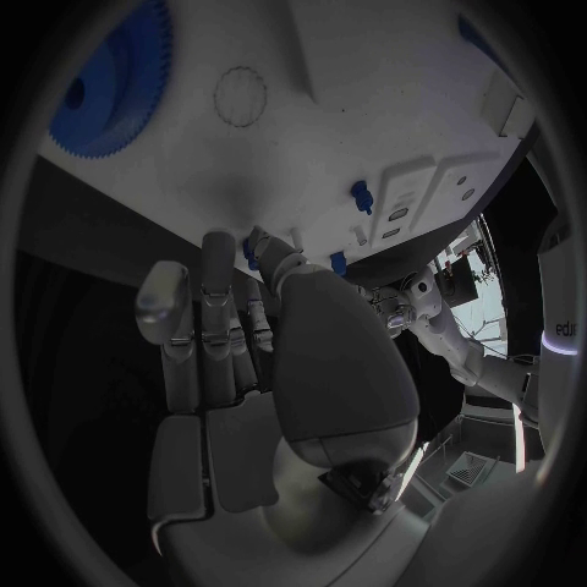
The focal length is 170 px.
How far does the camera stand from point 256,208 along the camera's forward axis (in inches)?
4.51

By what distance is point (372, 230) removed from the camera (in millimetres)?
179

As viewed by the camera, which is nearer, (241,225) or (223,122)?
(223,122)

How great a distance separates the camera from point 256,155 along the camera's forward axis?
7.8cm

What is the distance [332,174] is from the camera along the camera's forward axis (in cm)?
10.2

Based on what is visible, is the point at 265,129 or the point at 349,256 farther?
the point at 349,256

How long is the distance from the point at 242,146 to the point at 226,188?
27mm

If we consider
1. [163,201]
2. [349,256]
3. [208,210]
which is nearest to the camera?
[163,201]

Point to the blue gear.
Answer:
(116, 86)

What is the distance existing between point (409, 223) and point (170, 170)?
25.4 cm

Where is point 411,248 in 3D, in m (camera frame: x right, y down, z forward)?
(0.264, -0.078, 0.292)

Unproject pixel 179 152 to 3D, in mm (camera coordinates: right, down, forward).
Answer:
(-56, -57, 60)

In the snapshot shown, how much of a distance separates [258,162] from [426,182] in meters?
0.153

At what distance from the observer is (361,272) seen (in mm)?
347

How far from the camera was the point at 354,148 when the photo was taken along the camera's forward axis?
3.33 inches

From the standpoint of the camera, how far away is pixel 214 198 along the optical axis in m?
0.095

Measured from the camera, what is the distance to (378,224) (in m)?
0.158

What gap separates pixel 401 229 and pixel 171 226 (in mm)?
260
